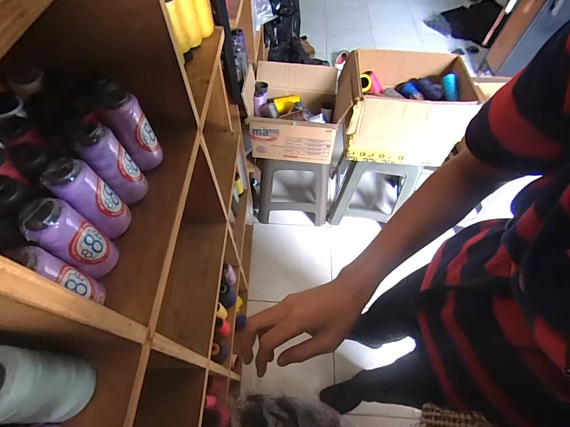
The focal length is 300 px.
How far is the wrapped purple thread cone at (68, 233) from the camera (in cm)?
31.7
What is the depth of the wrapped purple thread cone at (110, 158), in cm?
37.7
